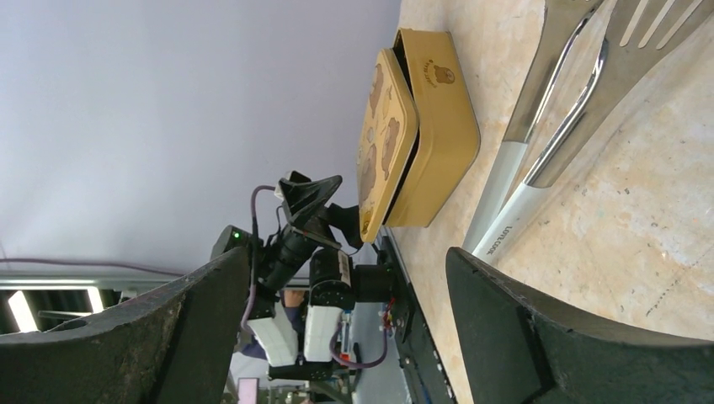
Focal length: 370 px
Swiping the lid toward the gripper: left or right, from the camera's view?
left
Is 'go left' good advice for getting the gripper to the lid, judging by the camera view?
no
